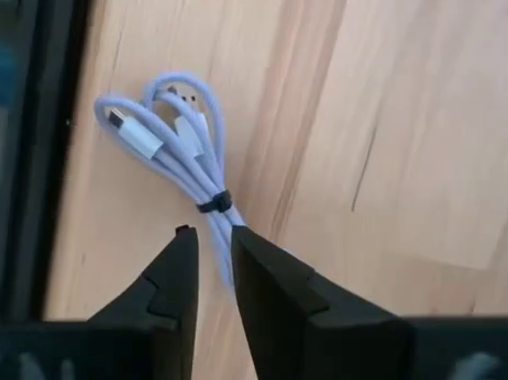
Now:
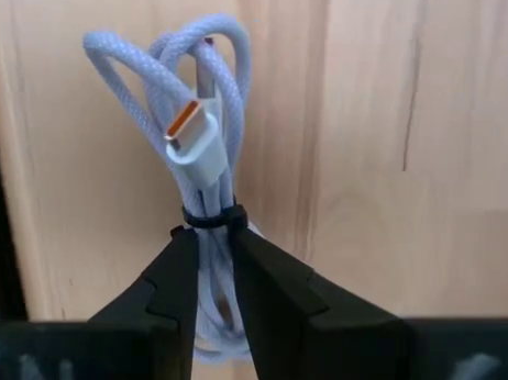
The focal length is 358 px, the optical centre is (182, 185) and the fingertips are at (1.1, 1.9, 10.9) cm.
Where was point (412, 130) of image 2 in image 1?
[362, 185]
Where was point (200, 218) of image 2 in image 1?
[200, 203]
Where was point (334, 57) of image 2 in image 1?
[319, 124]
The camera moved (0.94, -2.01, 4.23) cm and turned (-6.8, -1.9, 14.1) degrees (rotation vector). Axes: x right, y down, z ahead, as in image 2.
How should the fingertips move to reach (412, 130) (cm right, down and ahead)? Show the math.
In image 1: (362, 185)
Lens distortion: small
Without the rotation = (362, 185) rotated by (6.8, 1.9, -14.1) degrees = (369, 95)
Disparity in x = 369 - 412 = -43 px
Pixels from centre = 369 - 182 = 187 px
Depth = (focal length * move right - pixels from centre * move ahead) / disparity = (358 * 0.94 - 187 * 4.23) / (-43) = (336.52 - 791.01) / (-43) = -454.49 / (-43) = 10.6 cm
Right of the camera = (x - centre x) * depth / focal length = (412 - 182) * 10.6 / 358 = 6.8 cm
Down from the camera = (y - centre y) * depth / focal length = (130 - 185) * 10.6 / 358 = -1.6 cm
From the fingertips = (right, down, depth) - fingertips = (6.8, -1.6, 10.6) - (1.1, 1.9, 10.9) = (5.7, -3.5, -0.3) cm
Between the fingers? no
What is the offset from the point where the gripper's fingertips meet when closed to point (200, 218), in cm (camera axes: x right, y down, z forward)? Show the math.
In image 1: (200, 203)
Lens distortion: small
Without the rotation = (200, 203) rotated by (6.8, 1.9, -14.1) degrees = (211, 154)
Disparity in y = 154 - 218 = -64 px
Pixels from centre = 154 - 185 = -31 px
Depth = (focal length * move down - pixels from centre * move ahead) / disparity = (358 * (-2.01) - (-31) * 4.23) / (-64) = (-719.58 - (-131.13)) / (-64) = -588.45 / (-64) = 9.2 cm
Right of the camera = (x - centre x) * depth / focal length = (200 - 182) * 9.2 / 358 = 0.5 cm
Down from the camera = (y - centre y) * depth / focal length = (218 - 185) * 9.2 / 358 = 0.8 cm
From the fingertips = (right, down, depth) - fingertips = (0.5, 0.8, 9.2) - (1.1, 1.9, 10.9) = (-0.6, -1.1, -1.7) cm
Between the fingers? maybe
